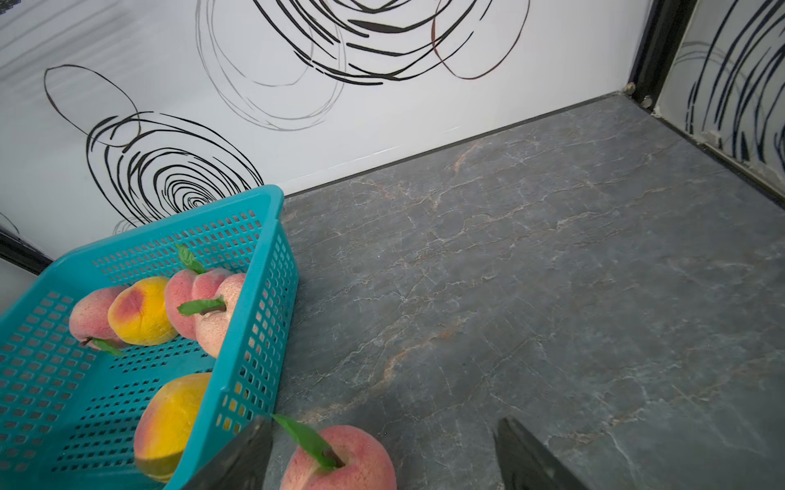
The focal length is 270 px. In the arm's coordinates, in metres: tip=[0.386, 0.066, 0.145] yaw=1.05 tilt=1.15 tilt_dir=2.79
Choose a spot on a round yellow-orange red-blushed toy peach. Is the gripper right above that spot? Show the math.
Round yellow-orange red-blushed toy peach: pixel (137, 317)
Where the gripper would land: (452, 438)
Offset right in the picture: about -0.323 m
Offset up in the picture: about 0.105 m
Picture right, in the arm's axes = (cos(yaw), sin(yaw)) = (cos(1.05), sin(1.05)) = (0.498, 0.867)
Picture up, in the arm's axes = (-sin(yaw), cos(yaw)) = (-0.867, 0.498)
Move = offset right * picture right + offset up * picture up = -0.323 * (0.498, 0.867) + 0.105 * (-0.867, 0.498) = (-0.252, -0.228) m
Goal = tip + move = (0.386, 0.066) + (-0.252, -0.228) = (0.134, -0.162) m
Distance to move = sqrt((-0.252)^2 + (-0.228)^2) = 0.340 m
Lined up (within 0.02 m)? 0.340 >= 0.02, so no
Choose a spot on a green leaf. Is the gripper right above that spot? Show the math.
Green leaf: pixel (186, 256)
Where the gripper would land: (452, 438)
Offset right in the picture: about -0.260 m
Offset up in the picture: about 0.158 m
Picture right, in the arm's axes = (cos(yaw), sin(yaw)) = (cos(1.05), sin(1.05)) = (0.498, 0.867)
Picture up, in the arm's axes = (-sin(yaw), cos(yaw)) = (-0.867, 0.498)
Move = offset right * picture right + offset up * picture up = -0.260 * (0.498, 0.867) + 0.158 * (-0.867, 0.498) = (-0.266, -0.147) m
Goal = tip + move = (0.386, 0.066) + (-0.266, -0.147) = (0.120, -0.081) m
Distance to move = sqrt((-0.266)^2 + (-0.147)^2) = 0.304 m
Lined up (within 0.02 m)? 0.304 >= 0.02, so no
